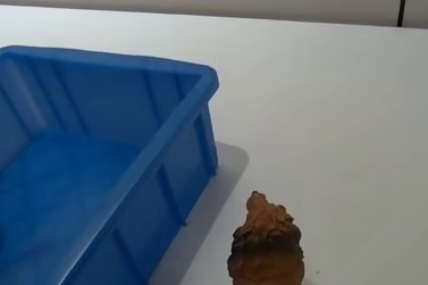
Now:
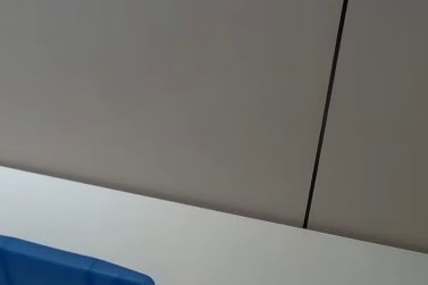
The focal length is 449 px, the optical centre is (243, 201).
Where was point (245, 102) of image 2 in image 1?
out of view
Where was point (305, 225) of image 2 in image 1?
[400, 23]
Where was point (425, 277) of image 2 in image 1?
out of view
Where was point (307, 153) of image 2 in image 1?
out of view
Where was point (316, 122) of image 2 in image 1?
out of view
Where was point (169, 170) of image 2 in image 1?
out of view
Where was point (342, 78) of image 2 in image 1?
out of view
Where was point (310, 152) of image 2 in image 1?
out of view
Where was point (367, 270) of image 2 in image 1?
out of view
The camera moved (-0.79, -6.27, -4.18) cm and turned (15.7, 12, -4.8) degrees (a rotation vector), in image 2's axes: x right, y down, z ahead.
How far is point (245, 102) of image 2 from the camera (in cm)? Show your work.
In image 1: out of view, so can't triangulate
Depth by eye ≈ 46.4 cm
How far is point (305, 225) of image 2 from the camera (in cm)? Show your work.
In image 1: (400, 23)
Lens distortion: small
Corrected for the turn = (400, 23) rotated by (-15.7, -12, 4.8) degrees = (301, 168)
Shift in y = 168 - 225 = -57 px
Pixels from centre = 168 - 201 = -33 px
Depth = (focal length × move down - pixels from centre × move ahead) / shift = (449 × (-6.27) - (-33) × (-4.18)) / (-57) = (-2815.23 - 137.94) / (-57) = -2953.17 / (-57) = 51.8 cm
